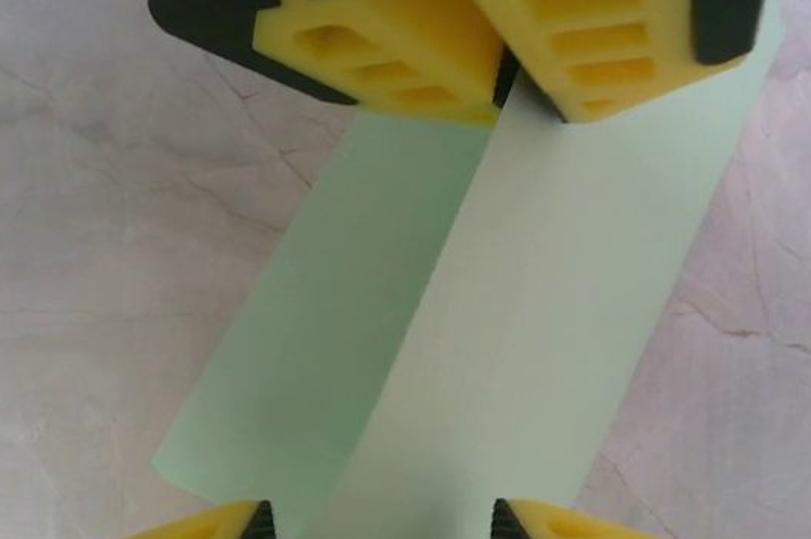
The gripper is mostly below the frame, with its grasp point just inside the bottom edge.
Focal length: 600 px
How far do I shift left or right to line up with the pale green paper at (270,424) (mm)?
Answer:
24 left
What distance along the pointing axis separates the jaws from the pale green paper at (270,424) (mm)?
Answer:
38
